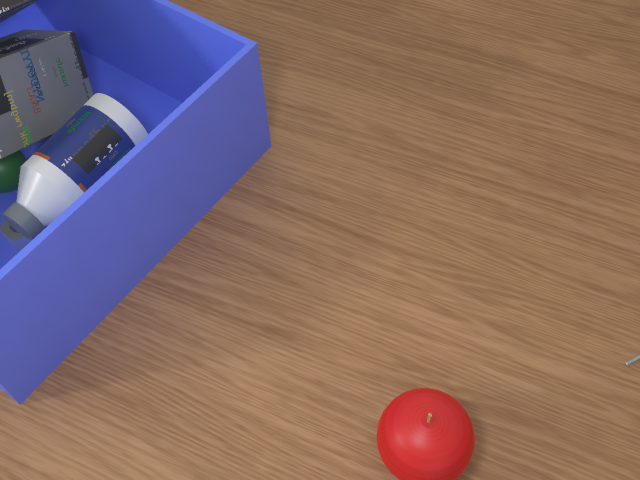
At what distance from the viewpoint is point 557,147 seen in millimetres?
677

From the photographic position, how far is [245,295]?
603mm

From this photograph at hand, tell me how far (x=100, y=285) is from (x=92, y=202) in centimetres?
8.1

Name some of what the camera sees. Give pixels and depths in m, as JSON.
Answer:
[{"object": "bottle", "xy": [72, 162], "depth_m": 0.591}]

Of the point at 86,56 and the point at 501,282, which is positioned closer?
the point at 501,282

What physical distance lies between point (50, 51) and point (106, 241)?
18.9cm

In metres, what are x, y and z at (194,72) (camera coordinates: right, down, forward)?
(-0.110, -0.146, 0.668)

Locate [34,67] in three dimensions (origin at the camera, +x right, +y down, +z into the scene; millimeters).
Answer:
(-232, -140, 621)

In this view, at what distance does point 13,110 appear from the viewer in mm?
612

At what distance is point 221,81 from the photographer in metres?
0.575

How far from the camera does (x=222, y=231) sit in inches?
25.15

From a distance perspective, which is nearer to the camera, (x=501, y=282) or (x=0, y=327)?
(x=0, y=327)

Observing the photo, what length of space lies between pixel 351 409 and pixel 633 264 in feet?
0.835

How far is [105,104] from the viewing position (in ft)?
2.012

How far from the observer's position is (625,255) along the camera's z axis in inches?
24.04

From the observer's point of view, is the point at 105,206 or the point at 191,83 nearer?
the point at 105,206

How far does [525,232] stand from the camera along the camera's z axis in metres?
0.627

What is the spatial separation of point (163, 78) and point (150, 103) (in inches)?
1.13
